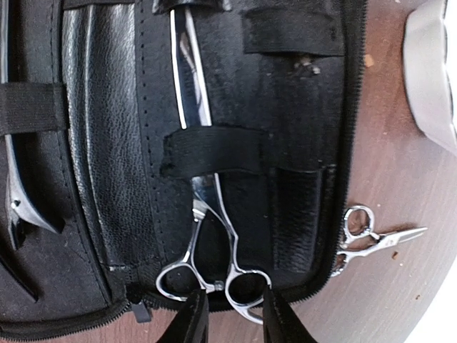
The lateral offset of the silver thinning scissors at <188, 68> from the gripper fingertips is 19 millimeters to the left.
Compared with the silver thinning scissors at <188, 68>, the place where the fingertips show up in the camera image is lower.
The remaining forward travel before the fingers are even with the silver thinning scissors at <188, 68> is 32 millimeters.
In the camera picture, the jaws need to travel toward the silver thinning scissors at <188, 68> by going up.
